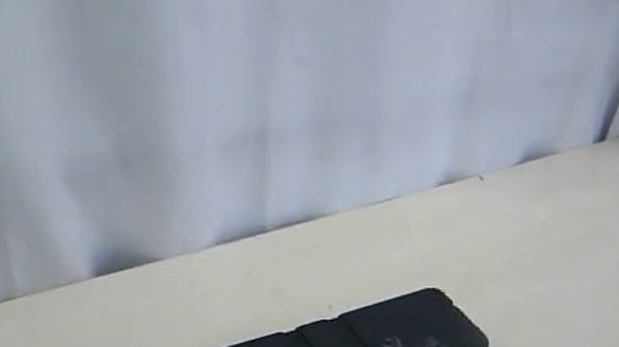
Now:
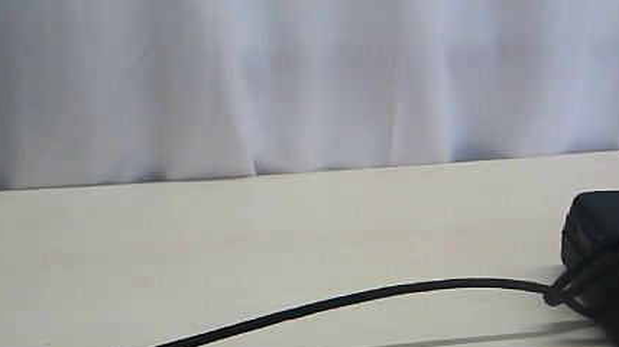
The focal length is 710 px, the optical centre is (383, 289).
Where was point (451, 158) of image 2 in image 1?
[91, 271]
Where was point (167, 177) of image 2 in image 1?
out of view
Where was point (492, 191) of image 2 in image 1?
[138, 314]
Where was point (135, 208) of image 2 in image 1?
out of view
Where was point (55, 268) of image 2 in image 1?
out of view
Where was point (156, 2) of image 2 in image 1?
out of view
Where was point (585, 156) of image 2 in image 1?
[234, 245]
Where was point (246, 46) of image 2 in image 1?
out of view
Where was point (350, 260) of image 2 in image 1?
out of view
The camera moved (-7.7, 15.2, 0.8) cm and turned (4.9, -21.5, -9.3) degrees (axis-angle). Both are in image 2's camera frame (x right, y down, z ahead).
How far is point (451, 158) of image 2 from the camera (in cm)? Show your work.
Same point in image 1: (91, 271)
Lens distortion: small
With the camera's turn undone = (91, 271) rotated by (-4.9, 21.5, 9.3) degrees = (373, 309)
Disparity in y = 309 - 158 = 151 px
Pixels from centre = 309 - 289 = 20 px
Depth = (focal length × move down - pixels from centre × move ahead) / disparity = (710 × 15.2 - 20 × 0.8) / 151 = (10792 - 16) / 151 = 10776 / 151 = 71.4 cm
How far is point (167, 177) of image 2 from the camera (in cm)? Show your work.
Same point in image 1: out of view, so can't triangulate
Depth ≈ 65.2 cm
